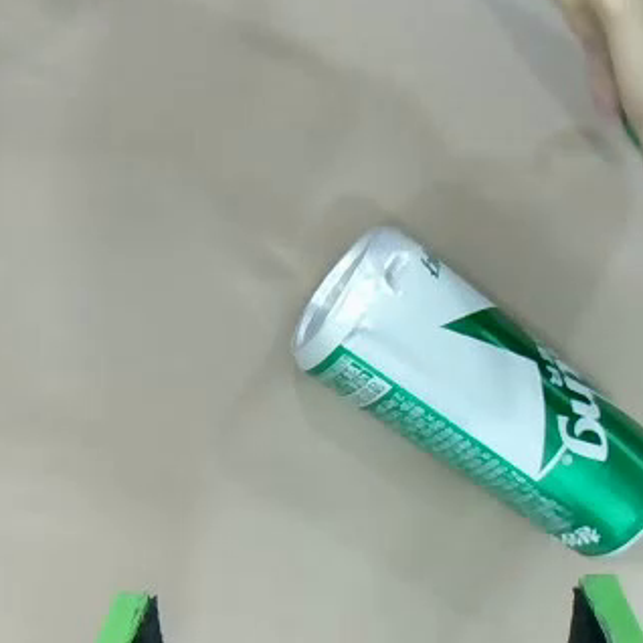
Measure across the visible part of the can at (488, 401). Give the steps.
True size ≈ 4.7 cm
Opposite edges: (445, 462), (533, 338)
Apparent size = √((533 - 445)² + (462 - 338)²) = 152 px
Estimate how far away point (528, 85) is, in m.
0.268
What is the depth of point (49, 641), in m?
0.222
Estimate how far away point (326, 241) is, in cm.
24.5
